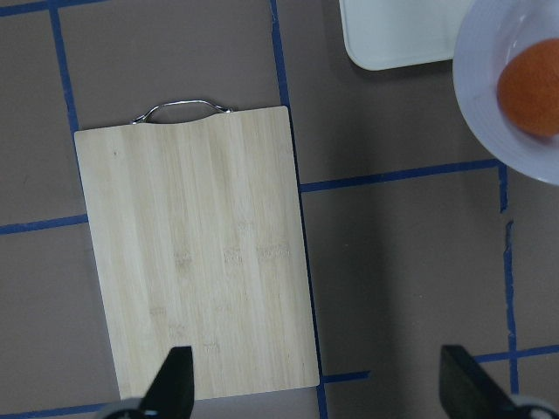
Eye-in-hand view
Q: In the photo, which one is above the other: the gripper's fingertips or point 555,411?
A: The gripper's fingertips appear above point 555,411 in the photo.
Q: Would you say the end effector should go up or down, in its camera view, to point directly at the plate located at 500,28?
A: Nudge it up.
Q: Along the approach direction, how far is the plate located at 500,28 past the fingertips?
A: 24.8 cm or so.
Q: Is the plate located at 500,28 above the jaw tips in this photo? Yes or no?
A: Yes.
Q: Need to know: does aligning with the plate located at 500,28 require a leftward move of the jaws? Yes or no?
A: no
